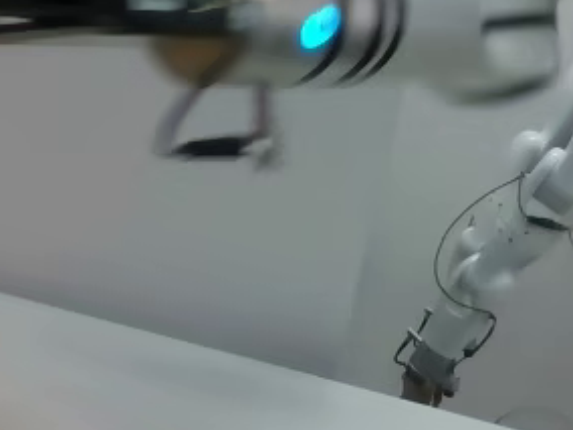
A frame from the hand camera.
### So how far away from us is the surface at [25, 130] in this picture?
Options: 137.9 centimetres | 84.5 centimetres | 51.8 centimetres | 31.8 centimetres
84.5 centimetres

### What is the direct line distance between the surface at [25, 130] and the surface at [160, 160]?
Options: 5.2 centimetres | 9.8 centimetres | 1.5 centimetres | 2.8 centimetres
9.8 centimetres

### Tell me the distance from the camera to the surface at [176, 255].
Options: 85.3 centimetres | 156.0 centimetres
85.3 centimetres

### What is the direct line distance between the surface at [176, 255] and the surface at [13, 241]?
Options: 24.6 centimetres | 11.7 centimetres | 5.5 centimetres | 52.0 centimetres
11.7 centimetres

